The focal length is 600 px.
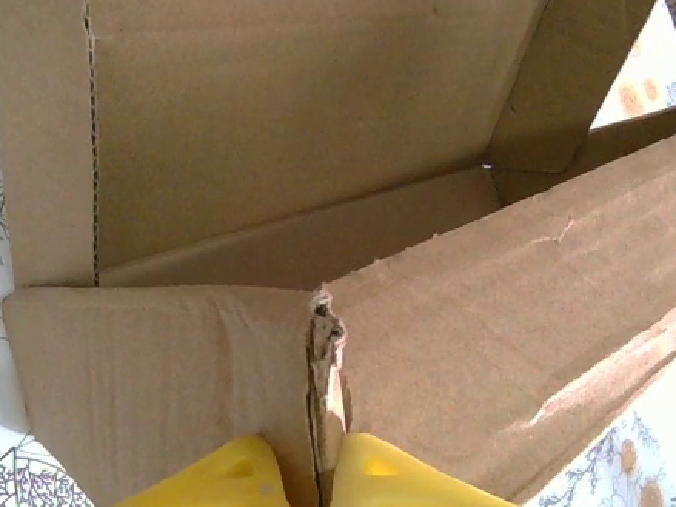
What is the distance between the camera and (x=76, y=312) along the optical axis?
143mm

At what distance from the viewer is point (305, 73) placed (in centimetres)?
22.6

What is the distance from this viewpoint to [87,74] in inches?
4.78

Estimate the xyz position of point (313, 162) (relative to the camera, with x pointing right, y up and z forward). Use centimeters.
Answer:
(-1.1, 4.0, 26.2)

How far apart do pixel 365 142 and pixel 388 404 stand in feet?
0.64

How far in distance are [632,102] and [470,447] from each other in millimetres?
473

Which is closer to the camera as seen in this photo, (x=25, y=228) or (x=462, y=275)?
(x=462, y=275)

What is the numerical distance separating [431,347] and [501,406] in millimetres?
19

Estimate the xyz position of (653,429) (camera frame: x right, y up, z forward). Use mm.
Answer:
(223, -124, 436)

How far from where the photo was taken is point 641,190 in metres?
0.15

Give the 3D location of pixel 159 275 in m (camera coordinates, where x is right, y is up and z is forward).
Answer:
(-0.070, -0.008, 0.233)

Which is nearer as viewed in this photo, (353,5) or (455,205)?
(353,5)

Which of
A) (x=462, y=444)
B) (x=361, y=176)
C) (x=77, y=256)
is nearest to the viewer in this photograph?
(x=462, y=444)

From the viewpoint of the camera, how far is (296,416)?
0.278 feet

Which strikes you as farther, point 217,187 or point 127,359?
point 217,187

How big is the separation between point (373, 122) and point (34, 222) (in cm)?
15.7

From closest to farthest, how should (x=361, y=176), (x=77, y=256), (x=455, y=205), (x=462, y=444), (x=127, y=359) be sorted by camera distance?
(x=462, y=444) → (x=127, y=359) → (x=77, y=256) → (x=361, y=176) → (x=455, y=205)

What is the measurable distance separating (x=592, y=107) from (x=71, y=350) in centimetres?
26.8

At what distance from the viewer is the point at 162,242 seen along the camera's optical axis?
23.1 cm

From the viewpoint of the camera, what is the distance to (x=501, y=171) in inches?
14.01

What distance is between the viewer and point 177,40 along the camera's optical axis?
7.11 inches

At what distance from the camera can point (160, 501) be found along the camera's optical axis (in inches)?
2.80
